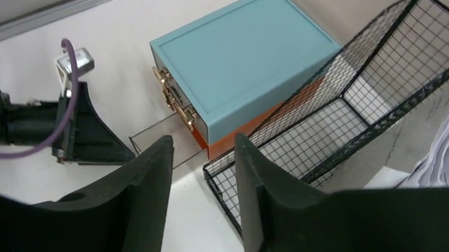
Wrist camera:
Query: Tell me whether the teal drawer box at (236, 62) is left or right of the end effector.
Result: Right.
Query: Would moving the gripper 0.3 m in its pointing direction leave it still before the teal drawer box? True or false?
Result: False.
